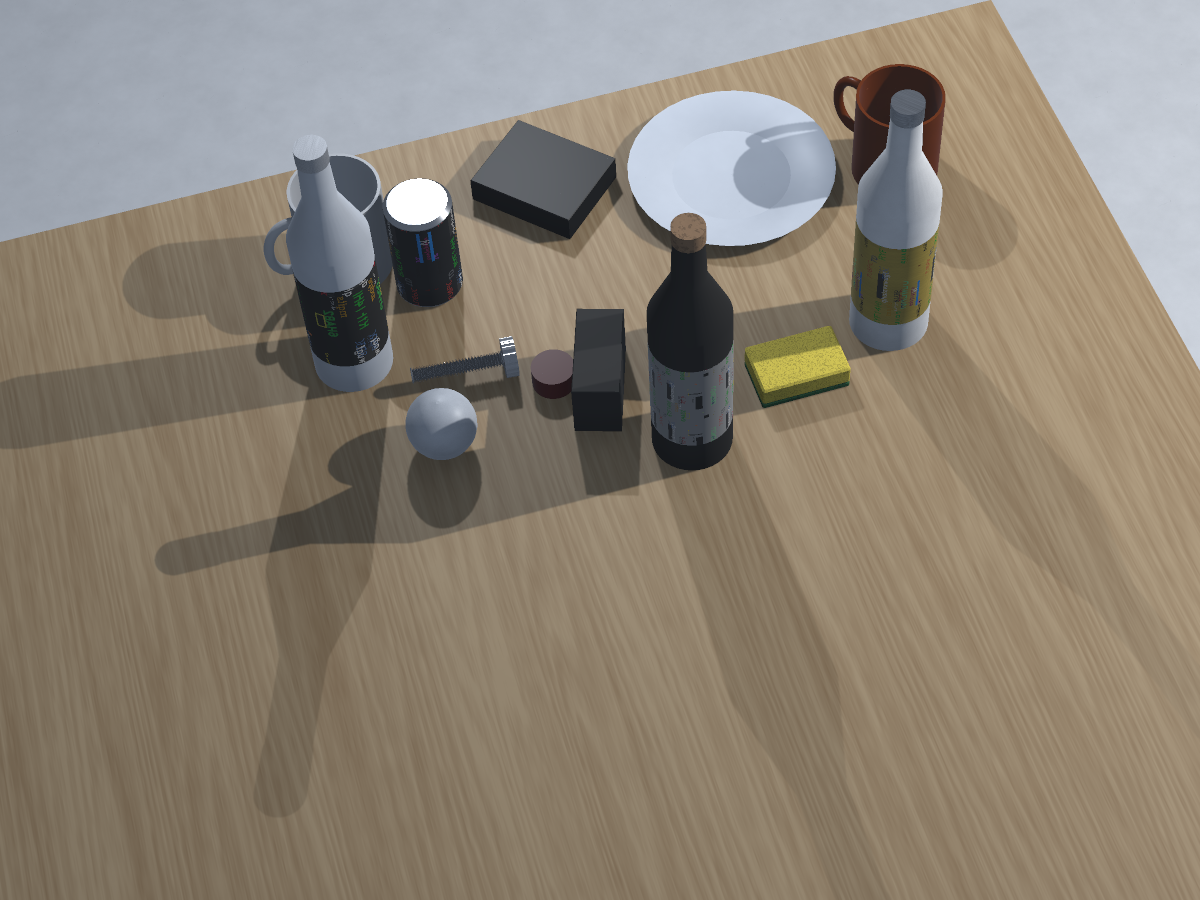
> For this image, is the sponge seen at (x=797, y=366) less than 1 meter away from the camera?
no
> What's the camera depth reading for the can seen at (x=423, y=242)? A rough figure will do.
It's about 2.2 meters away.
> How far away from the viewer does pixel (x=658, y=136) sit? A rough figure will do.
2.4 meters from the camera.
